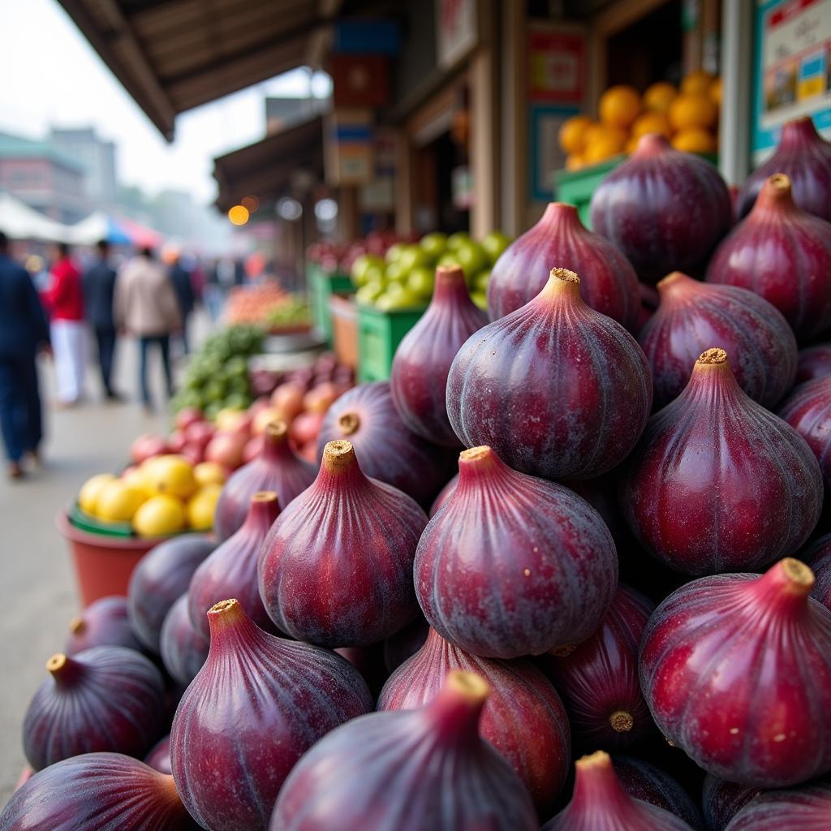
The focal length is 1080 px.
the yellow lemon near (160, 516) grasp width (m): 0.06
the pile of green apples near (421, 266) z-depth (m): 1.80
